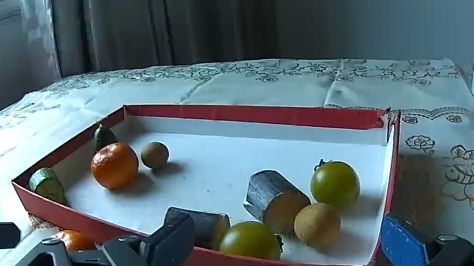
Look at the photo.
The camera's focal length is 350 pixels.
Prompt: To bring the tan round fruit located at (317,226) to the small brown fruit located at (154,155), should the robot move it toward the left or the right side of the image?
Response: Left.

Prompt: The small brown fruit located at (154,155) remains still. In the picture, must the tan round fruit located at (317,226) travel down or up to get to it?
Response: Up.

Prompt: With the gripper camera view in mind, would the tan round fruit located at (317,226) be wider than 6.3 cm? Answer yes or no.
Response: No.

Prompt: Moving the tan round fruit located at (317,226) so it sits at the small brown fruit located at (154,155): farther from the camera, or closer to the camera?
Response: Farther.

